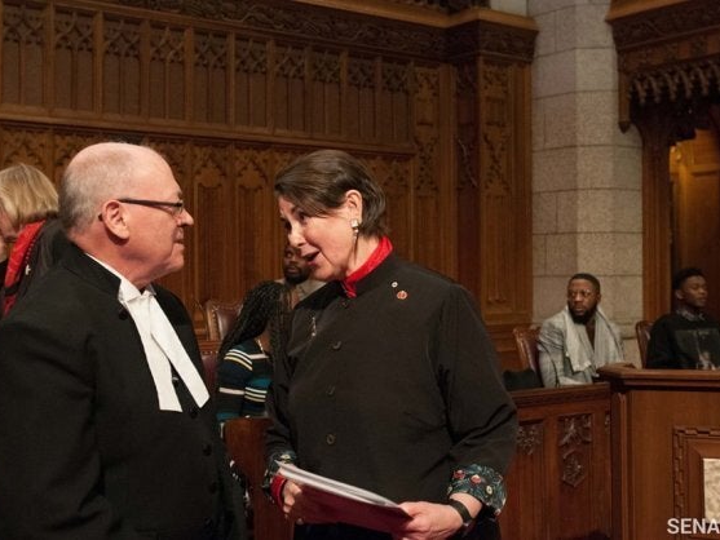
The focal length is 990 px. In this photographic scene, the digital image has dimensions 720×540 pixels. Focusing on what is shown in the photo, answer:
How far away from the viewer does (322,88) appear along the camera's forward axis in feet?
25.7

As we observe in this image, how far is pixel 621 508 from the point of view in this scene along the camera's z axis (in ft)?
12.3

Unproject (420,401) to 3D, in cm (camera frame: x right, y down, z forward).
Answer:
(12, 27, 201)

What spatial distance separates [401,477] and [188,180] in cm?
541

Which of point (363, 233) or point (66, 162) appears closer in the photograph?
point (363, 233)

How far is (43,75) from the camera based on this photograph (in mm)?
6555

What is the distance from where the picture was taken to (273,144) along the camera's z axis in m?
7.50

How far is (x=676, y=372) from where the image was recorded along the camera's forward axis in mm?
3597

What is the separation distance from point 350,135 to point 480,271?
1.55m

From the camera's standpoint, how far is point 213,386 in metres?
3.71

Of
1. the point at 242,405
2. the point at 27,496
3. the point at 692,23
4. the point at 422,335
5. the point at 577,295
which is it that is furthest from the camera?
the point at 692,23

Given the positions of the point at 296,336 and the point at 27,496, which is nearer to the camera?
the point at 27,496

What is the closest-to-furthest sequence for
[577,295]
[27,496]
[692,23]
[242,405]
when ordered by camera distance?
[27,496] < [242,405] < [577,295] < [692,23]

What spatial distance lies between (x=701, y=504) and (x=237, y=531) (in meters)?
2.22

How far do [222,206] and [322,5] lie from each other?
180 cm

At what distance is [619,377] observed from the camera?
3720 mm

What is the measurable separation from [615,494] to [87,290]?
2648 mm

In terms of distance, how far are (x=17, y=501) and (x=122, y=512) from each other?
0.19 metres

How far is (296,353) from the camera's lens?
2.18 m

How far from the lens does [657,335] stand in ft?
20.6

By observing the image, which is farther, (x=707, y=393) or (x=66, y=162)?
(x=66, y=162)

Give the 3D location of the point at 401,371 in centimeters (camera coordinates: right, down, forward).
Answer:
(8, 21, 202)

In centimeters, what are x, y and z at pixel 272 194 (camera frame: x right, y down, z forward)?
(-67, -58, 752)
